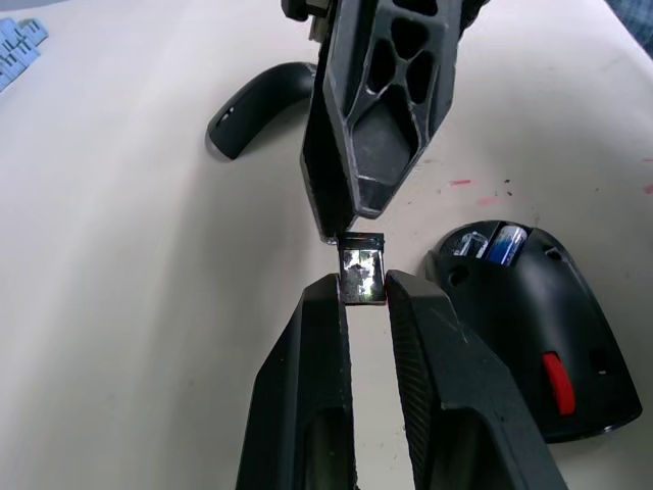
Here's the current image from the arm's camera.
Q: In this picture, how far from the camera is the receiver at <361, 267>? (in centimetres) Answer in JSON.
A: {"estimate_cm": 10.1}
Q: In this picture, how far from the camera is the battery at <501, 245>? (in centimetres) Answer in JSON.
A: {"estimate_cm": 17.7}
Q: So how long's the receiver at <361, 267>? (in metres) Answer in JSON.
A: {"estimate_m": 0.018}
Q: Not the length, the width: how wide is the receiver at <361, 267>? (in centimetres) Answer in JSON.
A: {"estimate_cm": 1.1}
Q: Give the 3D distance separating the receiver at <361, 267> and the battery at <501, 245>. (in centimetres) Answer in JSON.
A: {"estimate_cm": 10.2}
